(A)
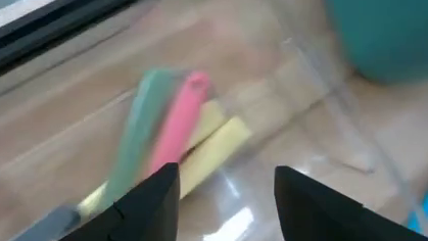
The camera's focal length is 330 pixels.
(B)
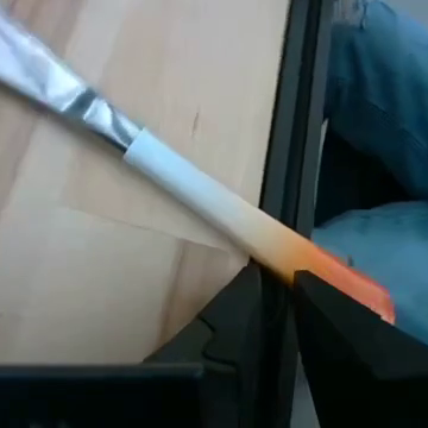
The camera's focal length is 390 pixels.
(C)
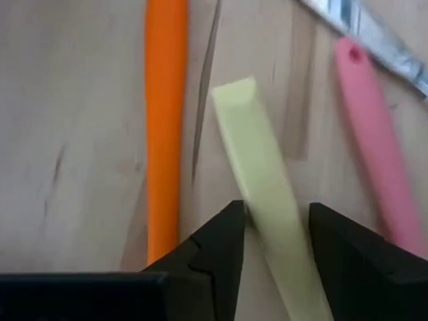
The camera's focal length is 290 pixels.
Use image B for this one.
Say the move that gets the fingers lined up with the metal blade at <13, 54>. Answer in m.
Needs 0.061 meters left and 0.061 meters up to point at the metal blade at <13, 54>.
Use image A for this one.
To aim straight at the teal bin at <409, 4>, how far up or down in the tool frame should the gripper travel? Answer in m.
Roughly 0.054 meters up.
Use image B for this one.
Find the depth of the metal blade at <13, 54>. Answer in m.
Estimated at 0.086 meters.
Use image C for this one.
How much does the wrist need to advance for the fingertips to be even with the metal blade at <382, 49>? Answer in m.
About 0.030 meters, forward only.
